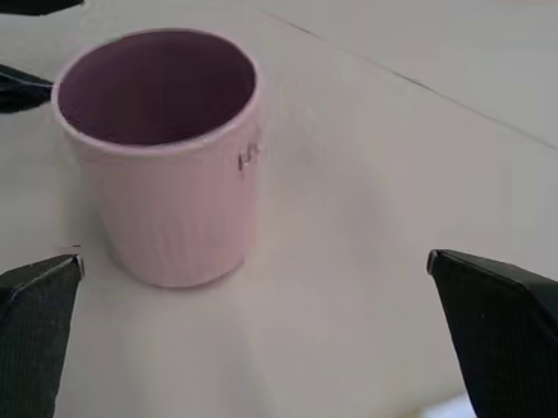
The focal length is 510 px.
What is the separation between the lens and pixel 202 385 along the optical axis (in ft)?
0.737

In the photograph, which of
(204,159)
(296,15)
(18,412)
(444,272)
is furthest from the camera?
(296,15)

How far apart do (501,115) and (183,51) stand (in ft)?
0.751

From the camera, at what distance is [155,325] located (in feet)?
0.783

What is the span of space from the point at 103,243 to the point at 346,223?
0.131 meters

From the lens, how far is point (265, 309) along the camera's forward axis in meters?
0.247

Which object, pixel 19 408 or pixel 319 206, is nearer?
pixel 19 408

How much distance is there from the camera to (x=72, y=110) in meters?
0.191

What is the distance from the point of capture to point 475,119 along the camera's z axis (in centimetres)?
34.1

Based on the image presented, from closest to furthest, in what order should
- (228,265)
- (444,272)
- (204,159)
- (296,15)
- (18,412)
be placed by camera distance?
(18,412), (444,272), (204,159), (228,265), (296,15)

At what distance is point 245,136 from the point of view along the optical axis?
188mm

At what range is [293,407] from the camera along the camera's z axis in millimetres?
221

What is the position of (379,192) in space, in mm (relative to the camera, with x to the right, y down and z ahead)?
(57, -9, 295)

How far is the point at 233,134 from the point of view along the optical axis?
0.589 ft

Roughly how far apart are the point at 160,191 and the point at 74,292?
89 millimetres

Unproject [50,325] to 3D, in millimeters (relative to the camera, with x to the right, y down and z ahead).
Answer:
(-39, 20, 83)

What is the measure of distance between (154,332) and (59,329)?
0.511 feet

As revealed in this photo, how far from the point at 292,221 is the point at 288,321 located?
5.9cm

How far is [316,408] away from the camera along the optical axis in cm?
22.1

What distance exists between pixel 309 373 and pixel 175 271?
0.253 feet

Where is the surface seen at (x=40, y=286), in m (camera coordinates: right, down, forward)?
(-0.039, 0.013, 0.080)

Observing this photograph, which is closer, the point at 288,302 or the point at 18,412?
the point at 18,412

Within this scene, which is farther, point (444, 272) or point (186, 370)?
point (186, 370)
